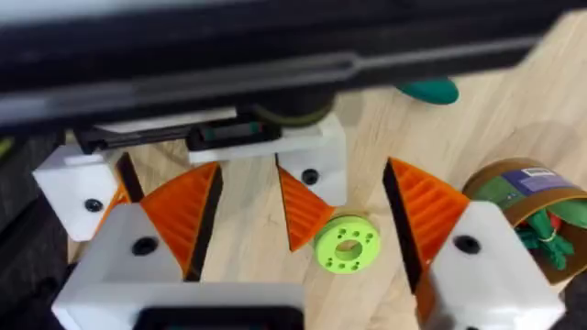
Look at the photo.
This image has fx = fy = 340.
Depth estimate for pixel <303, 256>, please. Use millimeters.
473 mm
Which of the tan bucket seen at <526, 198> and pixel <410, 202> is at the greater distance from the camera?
the tan bucket seen at <526, 198>
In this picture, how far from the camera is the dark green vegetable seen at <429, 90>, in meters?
0.349 m
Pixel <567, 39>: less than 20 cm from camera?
no
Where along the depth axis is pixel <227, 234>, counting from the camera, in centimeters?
44.1 cm
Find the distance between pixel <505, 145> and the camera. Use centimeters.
42.4 cm
